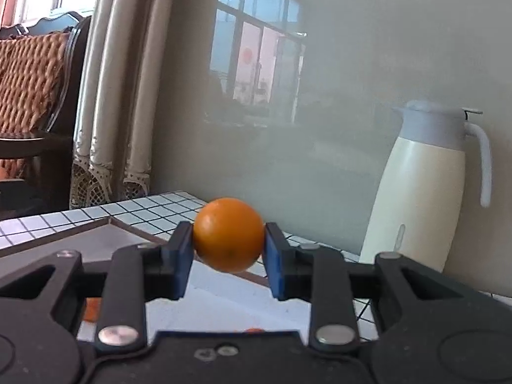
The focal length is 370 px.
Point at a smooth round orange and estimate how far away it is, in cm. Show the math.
Location: (227, 230)
Opposite edges: (228, 197), (228, 272)
Apparent size = 272 - 197 = 75 px
Real size ≈ 2.9 cm
Depth = focal length * real size / apparent size = 370 * 2.9 / 75 = 14.3 cm
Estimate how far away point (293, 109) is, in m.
0.69
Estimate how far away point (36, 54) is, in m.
1.01
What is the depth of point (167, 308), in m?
0.37
